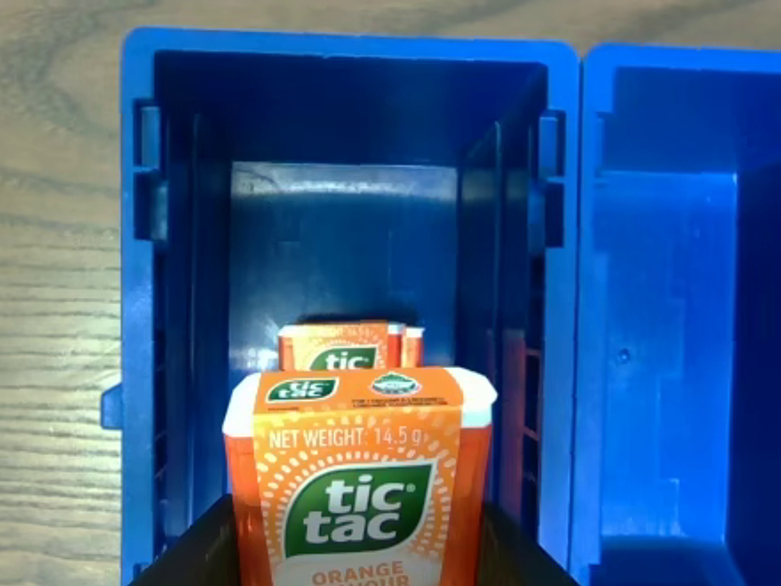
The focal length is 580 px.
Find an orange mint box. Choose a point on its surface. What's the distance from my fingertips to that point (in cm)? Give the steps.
Where the fingertips would meet: at (349, 534), depth ≈ 9.6 cm
Orange mint box: at (357, 444), depth ≈ 8.0 cm
Ahead = object depth − fingertip depth = 8.0 − 9.6 = -1.6 cm
Right of the fingertips ≈ 0.1 cm
Down from the fingertips ≈ -1.9 cm
Total distance = √(ahead² + right² + down²) = √((-1.6)² + 0.1² + (-1.9)²) = 2.5 cm
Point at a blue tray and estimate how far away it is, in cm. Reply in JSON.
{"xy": [641, 237], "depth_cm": 20.5}
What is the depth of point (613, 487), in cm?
20.6
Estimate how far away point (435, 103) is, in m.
0.149
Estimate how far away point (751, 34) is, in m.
0.210
